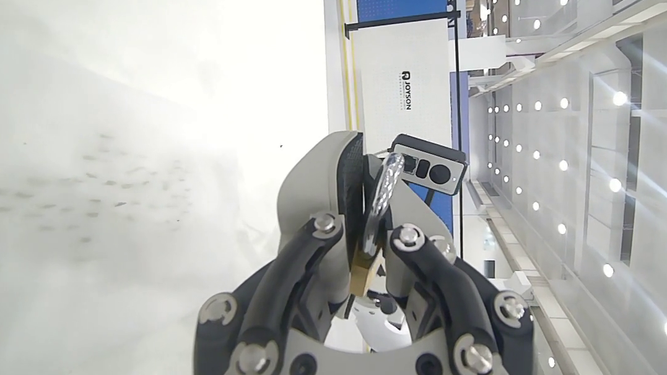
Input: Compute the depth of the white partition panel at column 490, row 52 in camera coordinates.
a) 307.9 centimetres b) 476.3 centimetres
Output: b
